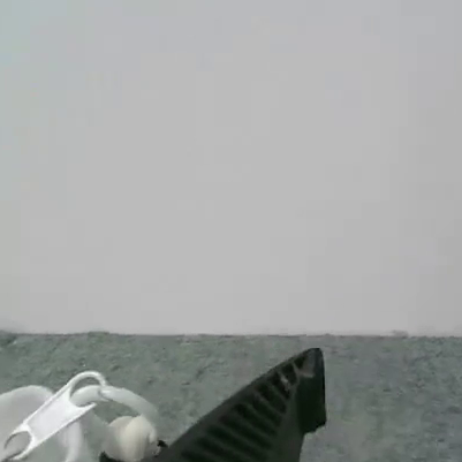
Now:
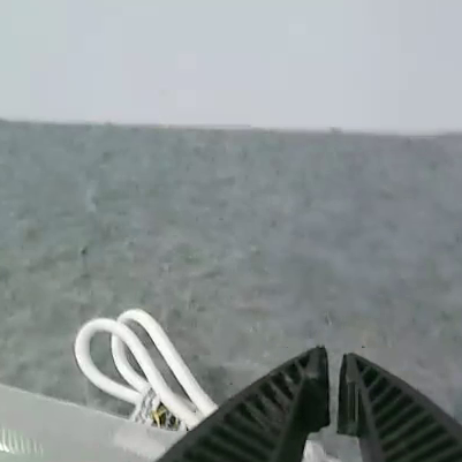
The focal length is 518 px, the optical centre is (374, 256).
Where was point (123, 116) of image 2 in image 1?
[214, 328]
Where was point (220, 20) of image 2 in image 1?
[298, 251]
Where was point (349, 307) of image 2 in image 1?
out of view
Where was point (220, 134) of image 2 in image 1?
[297, 340]
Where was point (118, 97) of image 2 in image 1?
[210, 313]
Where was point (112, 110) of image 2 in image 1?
[205, 323]
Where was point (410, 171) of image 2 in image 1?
out of view
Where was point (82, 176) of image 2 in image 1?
[179, 396]
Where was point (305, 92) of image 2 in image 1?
[372, 302]
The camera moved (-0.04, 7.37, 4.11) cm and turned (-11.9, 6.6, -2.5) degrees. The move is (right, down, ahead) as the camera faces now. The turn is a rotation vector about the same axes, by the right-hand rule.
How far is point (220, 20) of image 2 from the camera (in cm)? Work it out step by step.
In image 1: (298, 251)
Lens distortion: small
With the camera's turn undone = (298, 251) rotated by (11.9, -6.6, 2.5) degrees = (236, 135)
Disparity in y = 135 - 20 = 115 px
Pixels from centre = 135 - 256 = -121 px
Depth = (focal length · move down - pixels from centre · move ahead) / disparity = (518 · 7.37 - (-121) · 4.11) / 115 = (3817.66 - (-497.31)) / 115 = 4314.97 / 115 = 37.5 cm
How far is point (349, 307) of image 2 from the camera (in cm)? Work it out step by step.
In image 1: out of view, so can't triangulate
Depth ≈ 27.2 cm
